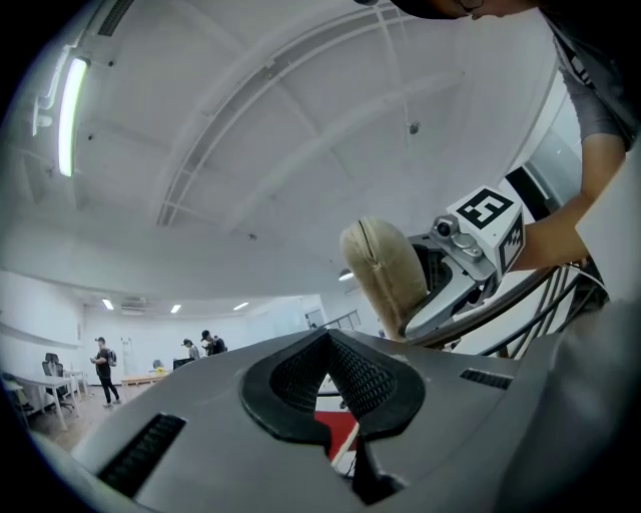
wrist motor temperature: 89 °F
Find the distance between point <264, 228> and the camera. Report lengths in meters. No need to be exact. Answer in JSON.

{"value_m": 3.8}

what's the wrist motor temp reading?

89 °F

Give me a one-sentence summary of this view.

A fisheye view past dark textured gripper fingers shows a white room with a few people in the background, a beige padded object near a tagged device, and someone's arm reaching in from the right.

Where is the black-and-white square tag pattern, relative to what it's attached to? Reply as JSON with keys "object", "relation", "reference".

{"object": "black-and-white square tag", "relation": "on", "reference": "white box-shaped block"}

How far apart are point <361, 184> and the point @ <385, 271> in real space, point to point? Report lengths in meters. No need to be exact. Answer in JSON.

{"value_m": 4.0}

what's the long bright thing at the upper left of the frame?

a lit tube light

